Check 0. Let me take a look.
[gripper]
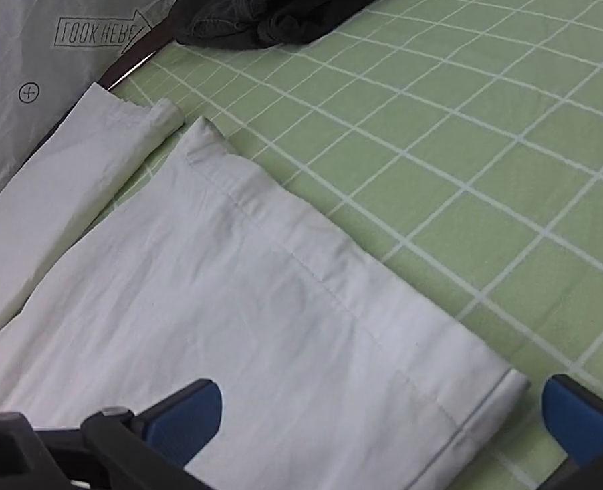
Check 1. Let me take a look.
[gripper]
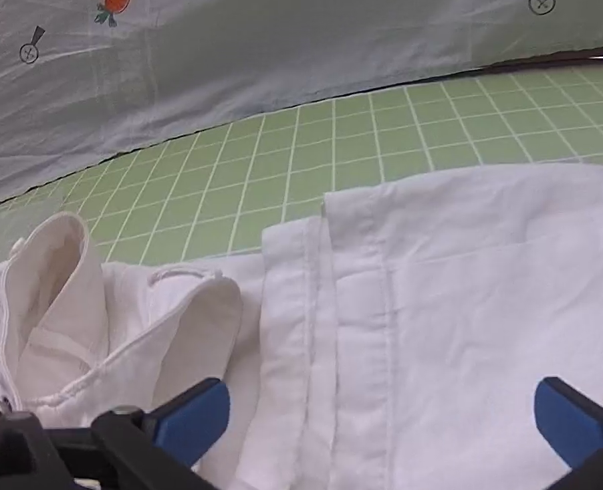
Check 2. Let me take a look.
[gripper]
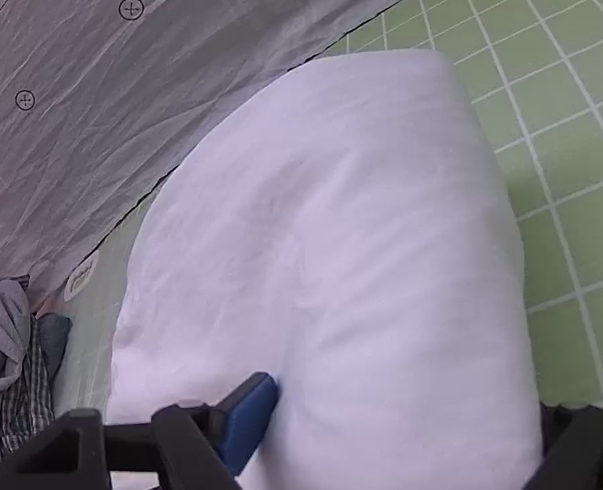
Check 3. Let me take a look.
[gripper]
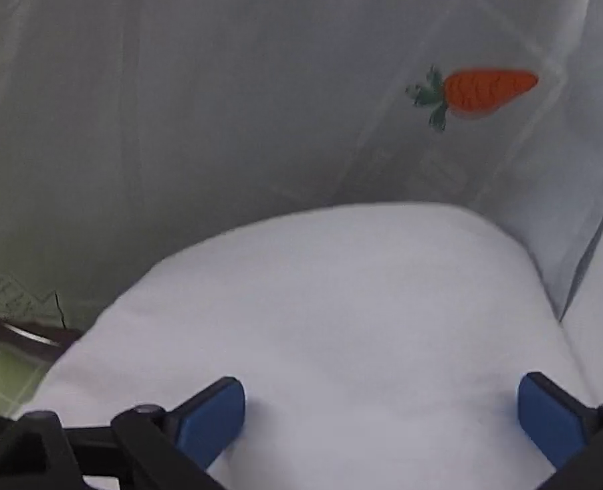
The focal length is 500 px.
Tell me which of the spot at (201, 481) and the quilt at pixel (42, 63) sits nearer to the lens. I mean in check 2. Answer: The spot at (201, 481).
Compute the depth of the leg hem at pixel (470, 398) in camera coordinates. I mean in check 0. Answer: 12.8 cm.
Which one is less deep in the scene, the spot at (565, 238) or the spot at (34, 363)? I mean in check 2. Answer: The spot at (565, 238), I think.
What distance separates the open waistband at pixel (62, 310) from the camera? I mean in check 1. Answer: About 23.7 cm from the camera.
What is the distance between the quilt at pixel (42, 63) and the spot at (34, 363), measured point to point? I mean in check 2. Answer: Around 33.2 cm, point to point.
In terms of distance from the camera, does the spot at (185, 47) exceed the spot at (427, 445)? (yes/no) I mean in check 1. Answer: Yes.
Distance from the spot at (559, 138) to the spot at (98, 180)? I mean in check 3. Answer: It comes to 25.4 cm.
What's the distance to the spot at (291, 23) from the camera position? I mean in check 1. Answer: About 48.0 cm.
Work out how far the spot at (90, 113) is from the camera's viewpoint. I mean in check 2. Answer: About 53.3 cm from the camera.
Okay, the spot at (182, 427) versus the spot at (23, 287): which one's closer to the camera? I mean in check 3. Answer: The nearer one is the spot at (182, 427).
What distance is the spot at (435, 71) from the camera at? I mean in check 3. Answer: It's 24.2 cm away.
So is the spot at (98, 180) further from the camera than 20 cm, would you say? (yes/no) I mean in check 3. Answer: Yes.
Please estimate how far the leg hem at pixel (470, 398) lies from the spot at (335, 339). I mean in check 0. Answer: ~6.5 cm
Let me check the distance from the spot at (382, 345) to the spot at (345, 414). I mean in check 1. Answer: approx 3.9 cm
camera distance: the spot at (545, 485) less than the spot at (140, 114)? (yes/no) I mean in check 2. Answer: Yes.
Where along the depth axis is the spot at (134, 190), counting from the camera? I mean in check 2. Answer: Depth: 58.0 cm.
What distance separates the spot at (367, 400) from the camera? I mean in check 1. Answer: Roughly 21.4 cm.
